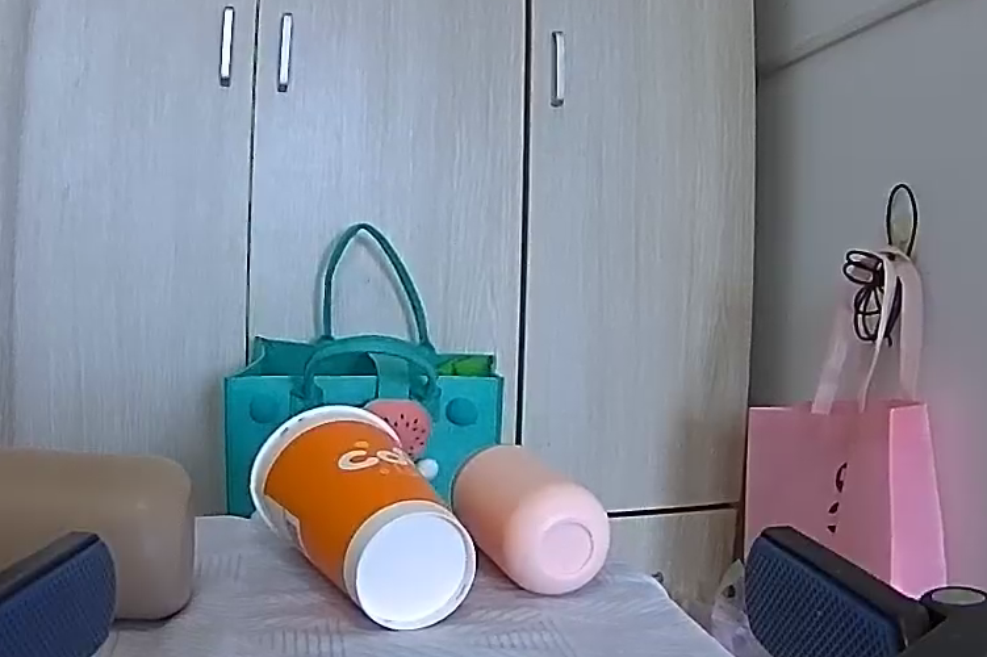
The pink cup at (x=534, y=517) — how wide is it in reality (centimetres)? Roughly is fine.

about 6 centimetres

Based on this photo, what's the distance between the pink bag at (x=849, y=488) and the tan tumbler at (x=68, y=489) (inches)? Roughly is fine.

about 33 inches

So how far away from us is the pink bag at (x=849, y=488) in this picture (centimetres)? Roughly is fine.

about 98 centimetres

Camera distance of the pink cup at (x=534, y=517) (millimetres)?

about 479 millimetres

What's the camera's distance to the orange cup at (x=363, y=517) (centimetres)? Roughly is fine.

about 44 centimetres

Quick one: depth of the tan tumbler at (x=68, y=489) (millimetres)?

about 403 millimetres

